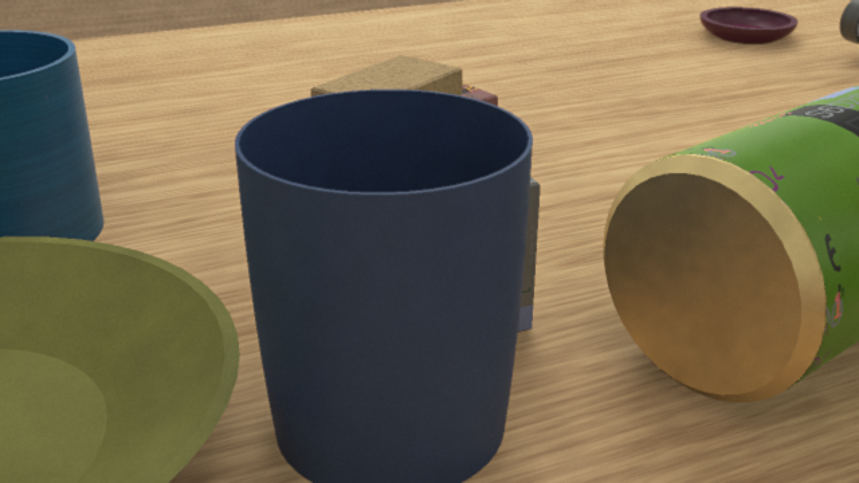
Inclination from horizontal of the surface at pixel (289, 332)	88°
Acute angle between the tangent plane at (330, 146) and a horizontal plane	89°
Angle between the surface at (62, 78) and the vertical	0°
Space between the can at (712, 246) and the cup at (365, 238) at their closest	40mm
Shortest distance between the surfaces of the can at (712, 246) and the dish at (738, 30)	296mm
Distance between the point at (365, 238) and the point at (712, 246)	106mm
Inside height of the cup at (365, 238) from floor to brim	79mm
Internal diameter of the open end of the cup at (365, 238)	71mm
